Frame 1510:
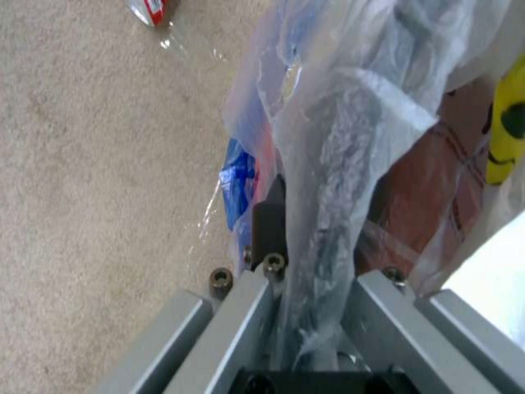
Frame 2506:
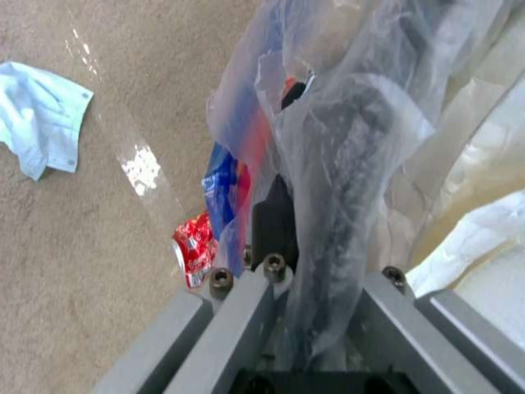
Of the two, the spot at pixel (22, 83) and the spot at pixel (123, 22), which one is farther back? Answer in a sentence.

The spot at pixel (123, 22) lies farther out.

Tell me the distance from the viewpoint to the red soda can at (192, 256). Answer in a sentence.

I'd estimate 35.5 cm.

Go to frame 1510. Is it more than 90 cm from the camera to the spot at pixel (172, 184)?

no

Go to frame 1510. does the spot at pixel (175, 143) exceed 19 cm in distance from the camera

yes

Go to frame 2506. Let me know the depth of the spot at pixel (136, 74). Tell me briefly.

Estimated at 37.0 cm.

